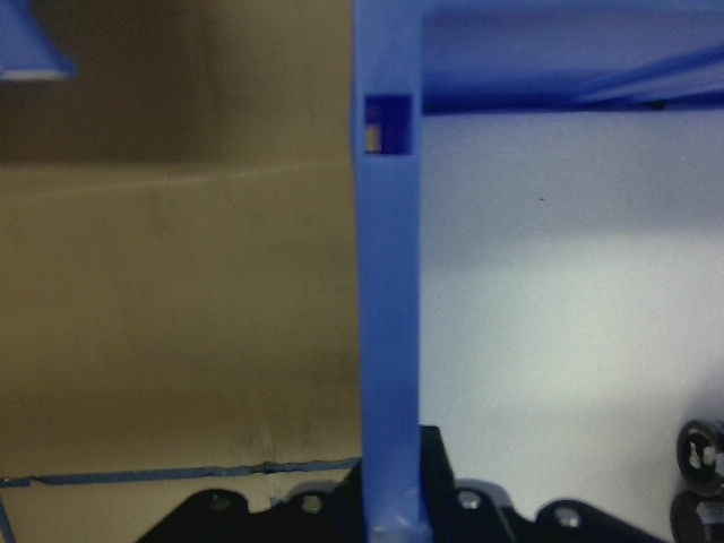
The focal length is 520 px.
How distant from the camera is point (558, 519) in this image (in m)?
0.105

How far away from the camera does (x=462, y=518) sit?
0.354 feet

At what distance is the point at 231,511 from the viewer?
0.110 metres

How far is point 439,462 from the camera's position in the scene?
5.26 inches

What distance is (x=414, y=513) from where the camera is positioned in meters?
0.110

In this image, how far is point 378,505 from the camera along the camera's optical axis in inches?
4.30

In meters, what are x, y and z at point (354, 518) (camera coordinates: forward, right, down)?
(0.109, -0.002, 0.052)

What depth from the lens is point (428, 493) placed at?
0.122 metres

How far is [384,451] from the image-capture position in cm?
10.8

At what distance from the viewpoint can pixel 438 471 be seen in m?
0.129
